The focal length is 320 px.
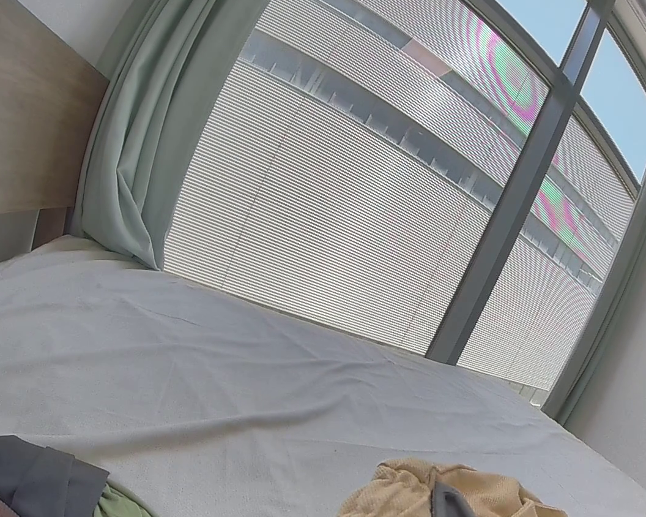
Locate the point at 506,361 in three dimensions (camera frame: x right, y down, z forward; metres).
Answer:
(0.984, 0.547, 1.464)

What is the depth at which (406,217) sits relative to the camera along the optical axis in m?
1.30

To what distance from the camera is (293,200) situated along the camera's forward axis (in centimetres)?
117.8

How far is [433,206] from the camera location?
1.32m

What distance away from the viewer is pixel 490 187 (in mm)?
1388

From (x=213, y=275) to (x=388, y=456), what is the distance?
0.88 m

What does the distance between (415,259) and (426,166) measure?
1.307 ft

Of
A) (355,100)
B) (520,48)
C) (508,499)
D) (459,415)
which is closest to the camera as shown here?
(508,499)

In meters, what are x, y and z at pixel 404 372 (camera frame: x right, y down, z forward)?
(0.259, 0.375, 0.979)

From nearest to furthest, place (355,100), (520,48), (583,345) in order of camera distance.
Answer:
1. (355,100)
2. (520,48)
3. (583,345)

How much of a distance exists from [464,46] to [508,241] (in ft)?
3.06

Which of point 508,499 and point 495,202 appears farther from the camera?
point 495,202

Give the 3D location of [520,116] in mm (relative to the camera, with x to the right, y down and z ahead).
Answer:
(938, -771, 1370)

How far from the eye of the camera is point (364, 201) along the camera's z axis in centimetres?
124.3

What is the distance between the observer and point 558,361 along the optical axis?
1.57 metres

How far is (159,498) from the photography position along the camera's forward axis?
270 millimetres

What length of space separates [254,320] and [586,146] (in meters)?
1.99

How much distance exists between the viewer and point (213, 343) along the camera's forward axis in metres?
0.69

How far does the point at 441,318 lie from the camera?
56.63 inches

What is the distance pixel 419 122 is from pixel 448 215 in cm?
42.2

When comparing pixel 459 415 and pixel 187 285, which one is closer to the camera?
pixel 459 415

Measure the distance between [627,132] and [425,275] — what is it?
6.100ft

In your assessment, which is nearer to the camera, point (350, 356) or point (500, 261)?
point (350, 356)
